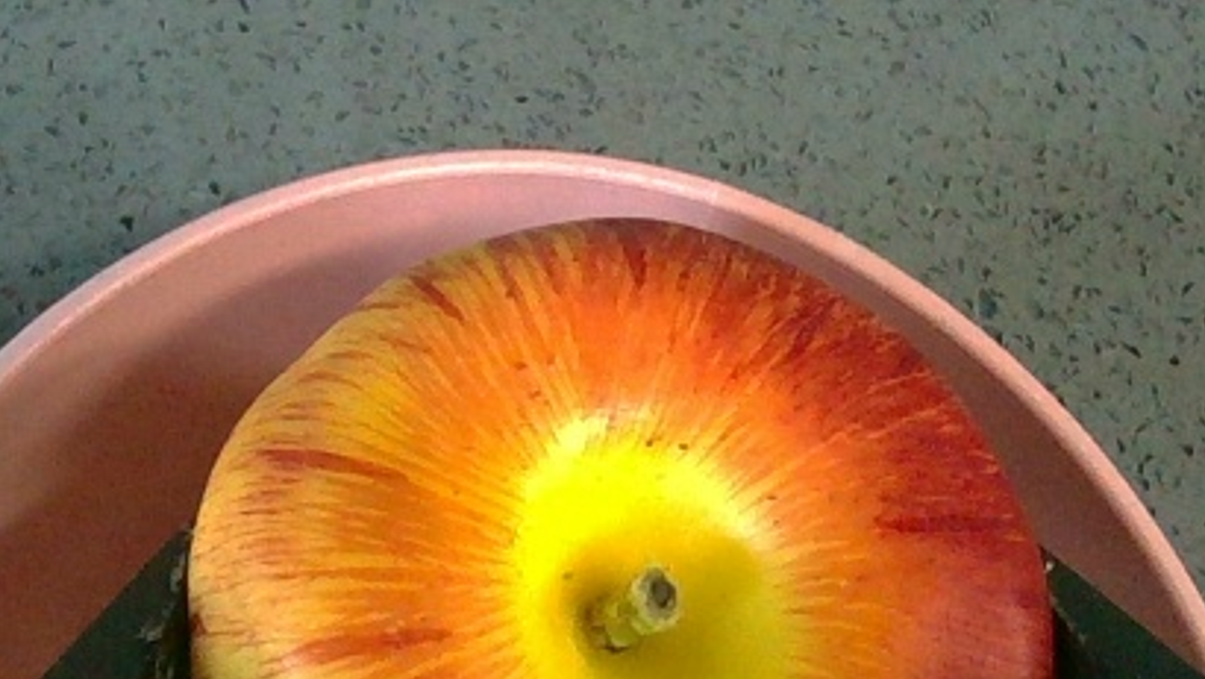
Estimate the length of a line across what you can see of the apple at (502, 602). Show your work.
Actual span ≈ 5.8 cm
Edge pixels: (192, 602), (1047, 602)
Span in pixels = 1047 − 192 = 855 px
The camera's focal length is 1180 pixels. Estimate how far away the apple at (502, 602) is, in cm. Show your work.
Distance from the camera = focal length × actual span ÷ span in pixels = 1180 × 5.8 ÷ 855 = 8.0 cm
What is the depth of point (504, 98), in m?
0.20
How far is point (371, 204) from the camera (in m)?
0.12
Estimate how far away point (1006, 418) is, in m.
0.11
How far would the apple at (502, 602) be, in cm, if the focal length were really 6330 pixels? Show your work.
Distance from the camera = focal length × actual span ÷ span in pixels = 6330 × 5.8 ÷ 855 = 42.9 cm
